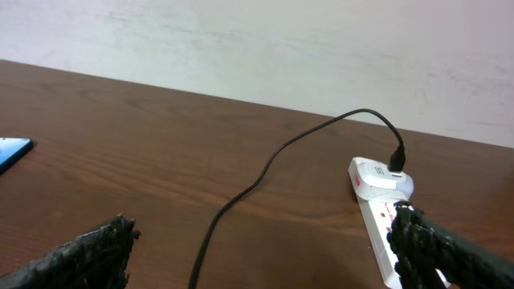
from the fingertips, is the phone under 60 cm away
A: Yes
B: No
=> A: Yes
